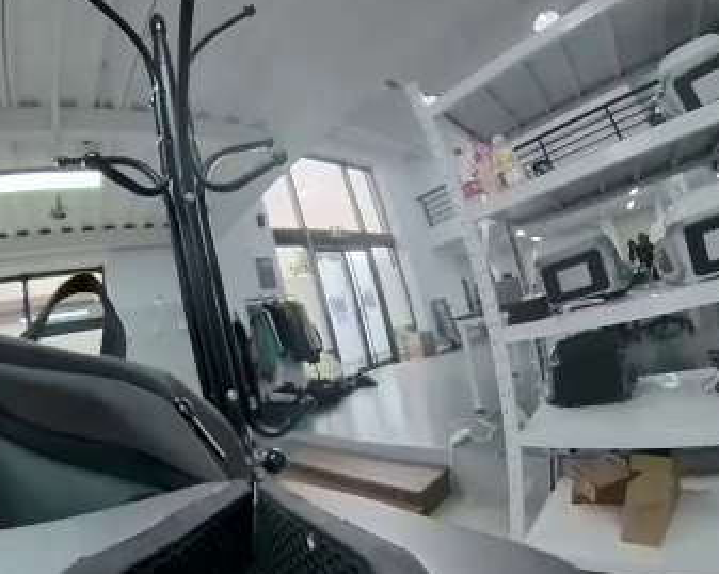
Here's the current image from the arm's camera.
Of the two, the spot at pixel (314, 222) and the spot at pixel (156, 314), the one nearest the camera is the spot at pixel (156, 314).
Seen from the camera, the spot at pixel (359, 212) lies at a depth of 595 cm.
In camera coordinates, the spot at pixel (114, 131) has a depth of 151 cm.
Judging by eye, the spot at pixel (301, 451) is 248 cm from the camera.
The estimated depth of the spot at pixel (282, 393) from the camera is 351 cm.
